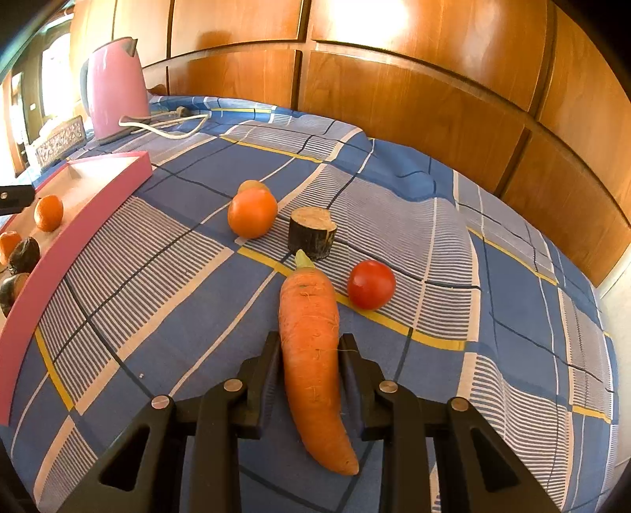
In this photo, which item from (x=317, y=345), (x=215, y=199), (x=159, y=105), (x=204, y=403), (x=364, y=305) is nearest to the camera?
(x=204, y=403)

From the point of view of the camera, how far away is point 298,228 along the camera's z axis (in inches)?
6.09

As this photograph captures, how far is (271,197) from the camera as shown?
0.537ft

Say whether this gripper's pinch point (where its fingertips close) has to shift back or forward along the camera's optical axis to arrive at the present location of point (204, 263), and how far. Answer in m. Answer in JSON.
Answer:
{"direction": "forward", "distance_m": 0.020}

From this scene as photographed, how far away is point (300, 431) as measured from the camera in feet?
0.292

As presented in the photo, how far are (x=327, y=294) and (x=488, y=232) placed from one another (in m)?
0.227

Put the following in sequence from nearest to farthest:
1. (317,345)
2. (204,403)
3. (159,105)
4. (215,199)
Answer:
(204,403)
(317,345)
(215,199)
(159,105)

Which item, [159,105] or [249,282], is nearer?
[249,282]

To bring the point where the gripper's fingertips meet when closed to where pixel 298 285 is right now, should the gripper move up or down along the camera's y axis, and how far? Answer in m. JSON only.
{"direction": "up", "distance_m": 0.032}

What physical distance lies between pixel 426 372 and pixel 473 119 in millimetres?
366

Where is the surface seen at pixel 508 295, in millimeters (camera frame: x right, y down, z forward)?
(179, 19, 166)

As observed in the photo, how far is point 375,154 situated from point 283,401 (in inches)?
11.43

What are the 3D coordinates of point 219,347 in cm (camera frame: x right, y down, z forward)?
(-4.7, 3.7, 11.5)

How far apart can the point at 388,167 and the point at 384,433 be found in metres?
0.280

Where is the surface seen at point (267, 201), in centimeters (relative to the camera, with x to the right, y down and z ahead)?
(-3.0, -5.1, 15.9)

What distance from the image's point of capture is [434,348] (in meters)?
0.126

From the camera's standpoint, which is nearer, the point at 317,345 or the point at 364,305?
the point at 317,345

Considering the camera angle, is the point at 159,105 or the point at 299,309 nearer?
the point at 299,309

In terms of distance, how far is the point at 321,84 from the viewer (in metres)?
0.316

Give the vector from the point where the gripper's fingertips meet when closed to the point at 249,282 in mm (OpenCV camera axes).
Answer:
(-39, -32, 16)

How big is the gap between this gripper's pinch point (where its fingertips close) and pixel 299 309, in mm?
29

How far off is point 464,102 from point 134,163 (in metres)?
0.436

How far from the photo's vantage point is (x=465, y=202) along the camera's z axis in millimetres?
245

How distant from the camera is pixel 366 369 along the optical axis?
0.294ft

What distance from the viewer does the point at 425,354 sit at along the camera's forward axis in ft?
0.409

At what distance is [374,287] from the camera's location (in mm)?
131

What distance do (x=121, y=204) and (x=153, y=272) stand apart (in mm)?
113
